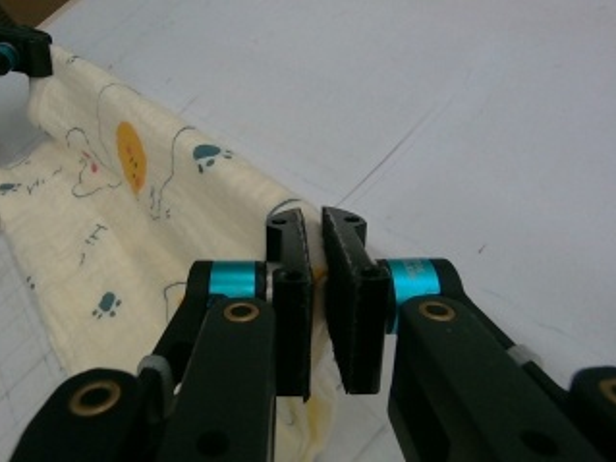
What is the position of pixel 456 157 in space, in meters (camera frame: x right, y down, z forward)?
(0.063, -0.032, 0.187)

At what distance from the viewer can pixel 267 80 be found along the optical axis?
0.26m

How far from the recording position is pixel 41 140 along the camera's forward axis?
0.31m

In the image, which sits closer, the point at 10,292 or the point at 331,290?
the point at 331,290

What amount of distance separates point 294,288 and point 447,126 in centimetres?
14.8

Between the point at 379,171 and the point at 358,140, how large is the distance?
2.3 centimetres

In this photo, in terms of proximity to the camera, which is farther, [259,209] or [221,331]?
[259,209]

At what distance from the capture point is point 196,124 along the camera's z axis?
0.26m

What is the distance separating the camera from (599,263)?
0.486 ft

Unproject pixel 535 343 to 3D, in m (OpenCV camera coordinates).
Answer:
(0.072, 0.036, 0.140)

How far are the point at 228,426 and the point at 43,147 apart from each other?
32.0 cm

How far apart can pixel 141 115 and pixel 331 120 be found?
9.7 cm

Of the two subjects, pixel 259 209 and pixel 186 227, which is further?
pixel 186 227

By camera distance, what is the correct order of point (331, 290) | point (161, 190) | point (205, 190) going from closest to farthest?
1. point (331, 290)
2. point (205, 190)
3. point (161, 190)

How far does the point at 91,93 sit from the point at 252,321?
22.4 cm

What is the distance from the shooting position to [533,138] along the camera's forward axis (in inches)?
7.13

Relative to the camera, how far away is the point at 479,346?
0.06m

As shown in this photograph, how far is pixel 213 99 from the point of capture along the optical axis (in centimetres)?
26.4

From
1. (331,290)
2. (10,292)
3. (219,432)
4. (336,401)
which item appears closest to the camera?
(219,432)

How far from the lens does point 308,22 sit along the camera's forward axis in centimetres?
27.5

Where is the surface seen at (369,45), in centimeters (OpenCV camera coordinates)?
(3.5, -10.6, 24.3)

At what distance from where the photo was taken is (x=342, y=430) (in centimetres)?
13.4

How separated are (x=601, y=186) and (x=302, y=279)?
137 millimetres
